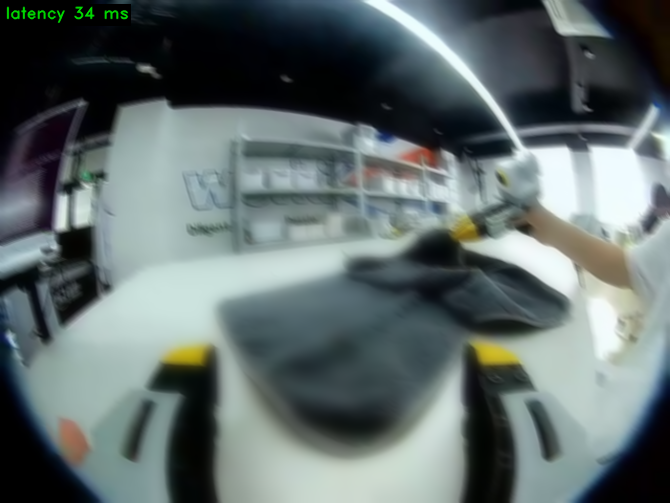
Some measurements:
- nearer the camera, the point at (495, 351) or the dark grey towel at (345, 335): The point at (495, 351).
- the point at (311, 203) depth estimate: 308.9 centimetres.
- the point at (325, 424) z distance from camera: 9.6 centimetres.
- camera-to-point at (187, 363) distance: 7.4 centimetres.
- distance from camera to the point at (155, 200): 184.9 centimetres.
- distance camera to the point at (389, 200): 397.7 centimetres.
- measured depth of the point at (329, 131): 318.8 centimetres.
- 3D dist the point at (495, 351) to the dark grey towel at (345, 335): 13.0 centimetres.
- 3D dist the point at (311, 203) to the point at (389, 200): 162.8 centimetres.
